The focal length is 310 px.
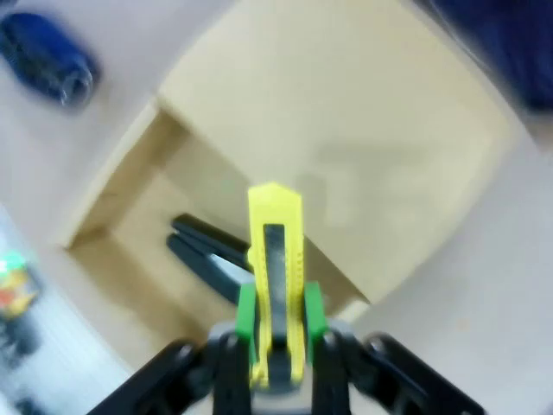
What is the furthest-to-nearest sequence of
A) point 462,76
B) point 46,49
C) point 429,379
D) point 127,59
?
point 127,59 → point 46,49 → point 462,76 → point 429,379

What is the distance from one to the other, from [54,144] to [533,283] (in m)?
0.661

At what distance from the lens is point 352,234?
0.234 metres

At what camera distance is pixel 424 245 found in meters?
0.232

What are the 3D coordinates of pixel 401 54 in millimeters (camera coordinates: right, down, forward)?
(101, -129, 218)

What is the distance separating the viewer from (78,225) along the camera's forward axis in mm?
256

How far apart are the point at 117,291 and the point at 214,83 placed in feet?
0.723

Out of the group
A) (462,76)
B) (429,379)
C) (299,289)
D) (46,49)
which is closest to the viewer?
(429,379)

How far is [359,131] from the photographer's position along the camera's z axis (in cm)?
22.6

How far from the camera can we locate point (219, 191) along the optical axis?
326 millimetres

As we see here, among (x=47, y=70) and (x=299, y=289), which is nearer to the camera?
(x=299, y=289)

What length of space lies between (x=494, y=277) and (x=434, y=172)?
191mm

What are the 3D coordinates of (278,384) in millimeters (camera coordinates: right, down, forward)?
(1, 81, 133)

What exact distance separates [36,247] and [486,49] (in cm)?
65.3

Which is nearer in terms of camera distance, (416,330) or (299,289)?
(299,289)

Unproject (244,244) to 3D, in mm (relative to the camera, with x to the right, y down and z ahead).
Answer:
(-33, 32, 318)

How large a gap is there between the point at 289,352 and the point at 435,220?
16.5 cm

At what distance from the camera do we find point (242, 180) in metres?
0.322

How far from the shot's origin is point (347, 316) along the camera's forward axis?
0.240 metres

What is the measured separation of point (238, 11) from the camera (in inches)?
8.60

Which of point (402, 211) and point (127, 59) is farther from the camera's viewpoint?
point (127, 59)

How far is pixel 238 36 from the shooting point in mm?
221

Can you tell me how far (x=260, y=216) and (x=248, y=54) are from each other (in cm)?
16.0
